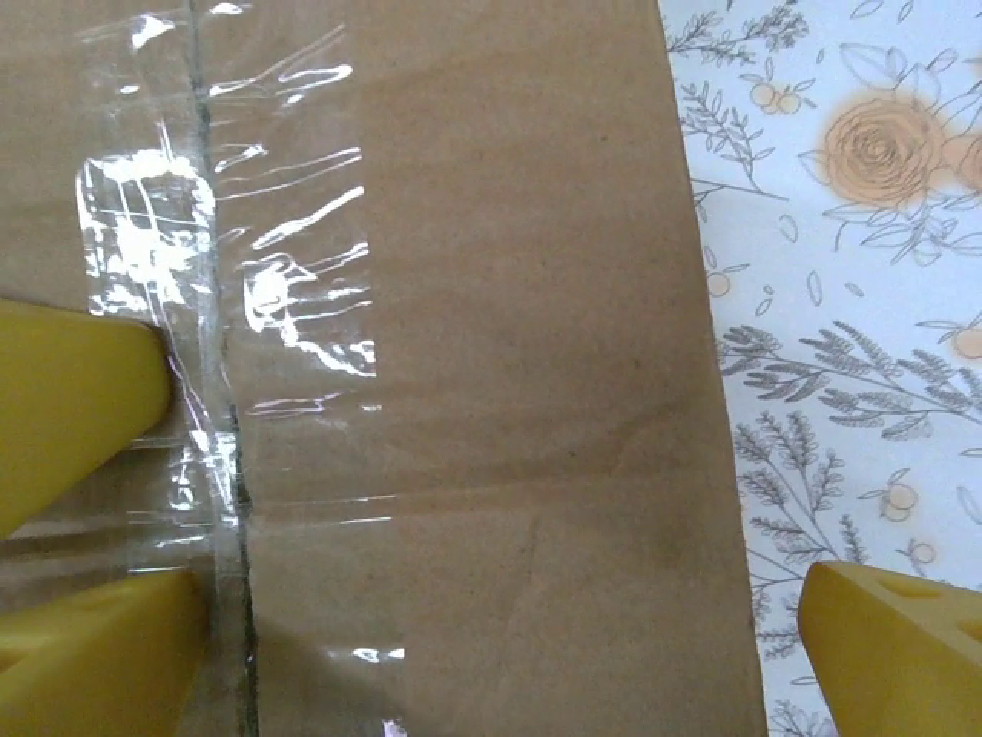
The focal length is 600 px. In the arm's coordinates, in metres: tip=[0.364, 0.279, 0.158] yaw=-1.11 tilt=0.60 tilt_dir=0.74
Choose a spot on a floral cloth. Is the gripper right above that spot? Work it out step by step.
Floral cloth: pixel (830, 115)
Going straight down, the gripper lands at: (503, 596)
Gap right in the picture ≈ 0.105 m
Gap up in the picture ≈ 0.149 m
Picture right, in the arm's axes = (cos(yaw), sin(yaw)) = (cos(-1.11), sin(-1.11)) = (0.445, -0.896)
Picture up, in the arm's axes = (-sin(yaw), cos(yaw)) = (0.896, 0.445)
Move = gap right × picture right + gap up × picture up = 0.105 × (0.445, -0.896) + 0.149 × (0.896, 0.445) = (0.180, -0.028) m
Goal = tip + move = (0.364, 0.279) + (0.180, -0.028) = (0.544, 0.251) m
Length of the move = √(0.180² + (-0.028)²) = 0.182 m
Lined up (within 0.02 m)? 0.182 ≥ 0.02, so no
